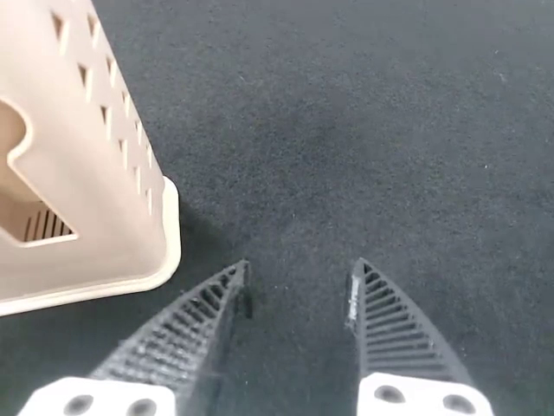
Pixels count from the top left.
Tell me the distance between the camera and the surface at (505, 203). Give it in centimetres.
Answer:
20.1 cm.
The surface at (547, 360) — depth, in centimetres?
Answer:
16.3 cm.
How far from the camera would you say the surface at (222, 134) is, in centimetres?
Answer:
23.4 cm.
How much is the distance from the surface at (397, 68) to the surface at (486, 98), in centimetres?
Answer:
5.6 cm.
